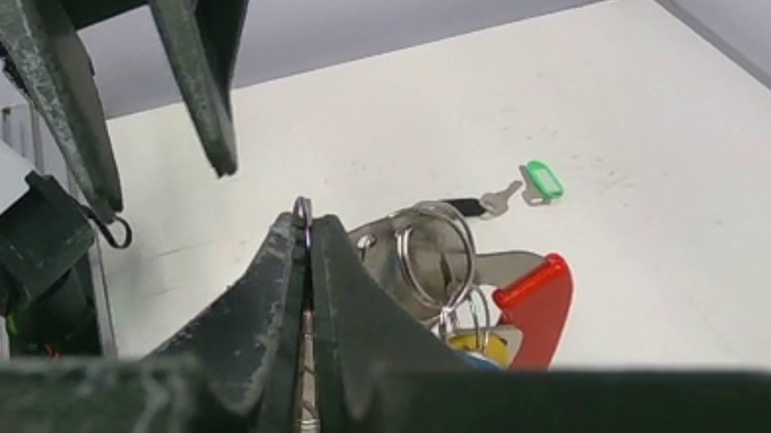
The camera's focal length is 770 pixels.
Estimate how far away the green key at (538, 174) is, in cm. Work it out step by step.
Physical size ≈ 4.8 cm
Edges: (527, 161), (559, 198)
Size in the image = sqrt((559 - 527)^2 + (198 - 161)^2) = 49 px
Depth = focal length * physical size / size in the image = 770 * 4.8 / 49 = 75.4 cm
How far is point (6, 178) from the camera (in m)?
0.522
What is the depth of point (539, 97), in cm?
81.3
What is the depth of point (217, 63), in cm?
18.9
